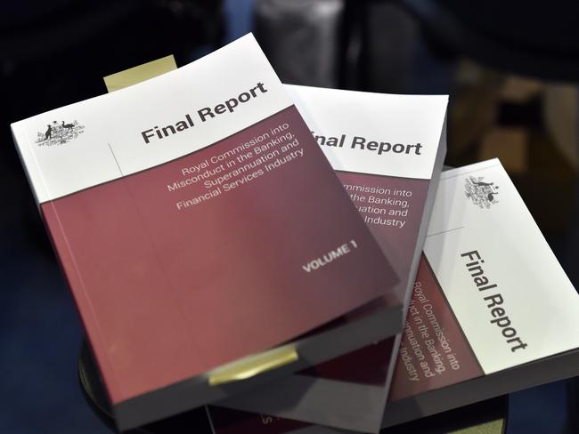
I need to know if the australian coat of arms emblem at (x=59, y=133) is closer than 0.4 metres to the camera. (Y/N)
N

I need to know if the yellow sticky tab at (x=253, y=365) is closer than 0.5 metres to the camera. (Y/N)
N

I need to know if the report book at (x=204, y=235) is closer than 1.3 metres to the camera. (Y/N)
Y

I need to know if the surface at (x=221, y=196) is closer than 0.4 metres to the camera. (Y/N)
N

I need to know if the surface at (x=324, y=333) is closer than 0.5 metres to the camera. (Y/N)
N

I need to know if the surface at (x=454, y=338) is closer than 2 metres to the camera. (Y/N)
Y

